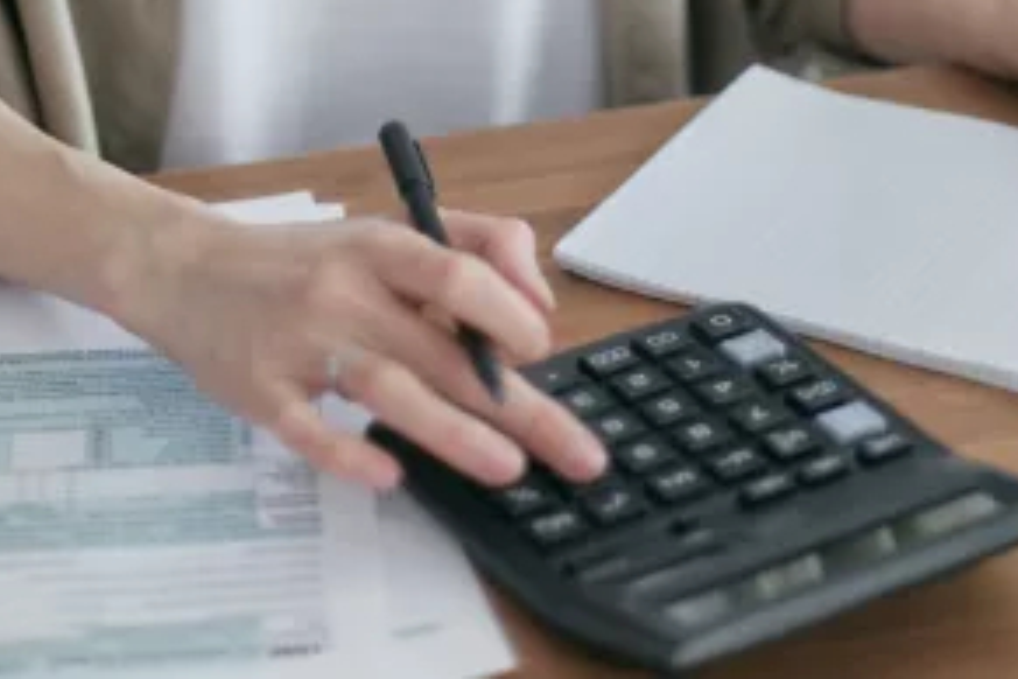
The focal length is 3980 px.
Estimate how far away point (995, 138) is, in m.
1.402
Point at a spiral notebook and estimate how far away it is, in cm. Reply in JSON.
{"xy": [921, 236], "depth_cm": 133.1}
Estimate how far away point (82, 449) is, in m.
1.214
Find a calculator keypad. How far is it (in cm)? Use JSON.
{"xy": [697, 432], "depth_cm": 117.5}
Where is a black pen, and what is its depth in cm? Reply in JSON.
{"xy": [432, 225], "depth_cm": 122.1}
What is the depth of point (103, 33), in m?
1.510
